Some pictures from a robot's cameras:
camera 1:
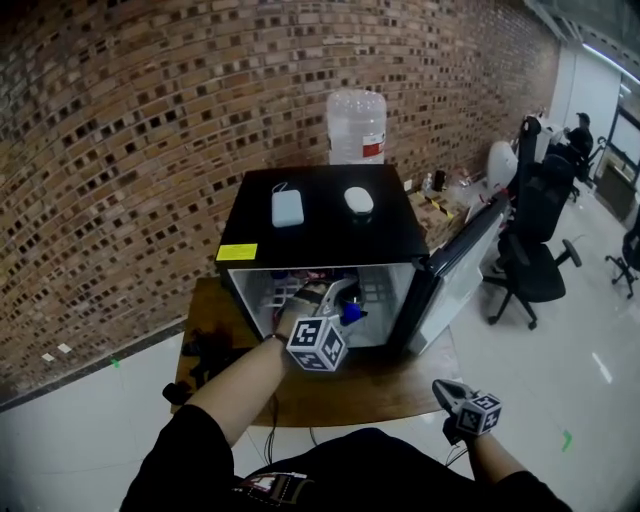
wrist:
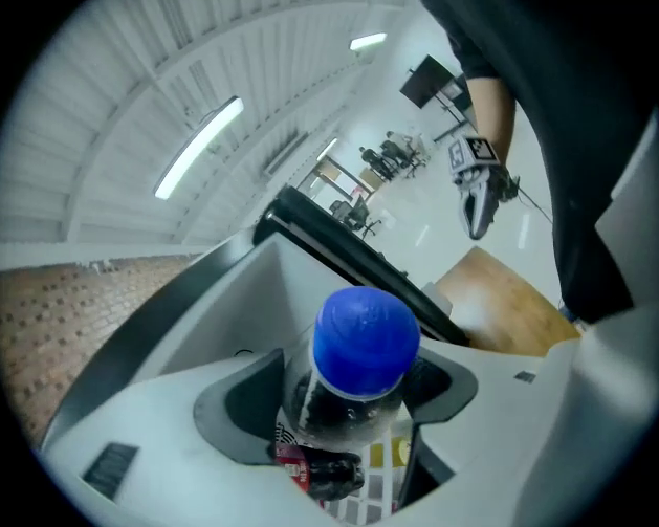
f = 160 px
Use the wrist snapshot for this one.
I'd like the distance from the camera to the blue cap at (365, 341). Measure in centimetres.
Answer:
5.3 cm
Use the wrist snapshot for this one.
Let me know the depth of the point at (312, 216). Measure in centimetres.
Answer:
18.1 cm
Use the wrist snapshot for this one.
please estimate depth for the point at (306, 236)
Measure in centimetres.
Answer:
18.7 cm
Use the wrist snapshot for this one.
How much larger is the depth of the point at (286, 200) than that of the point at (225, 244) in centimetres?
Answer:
4.8 cm
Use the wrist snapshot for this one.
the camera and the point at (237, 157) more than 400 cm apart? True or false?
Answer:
false
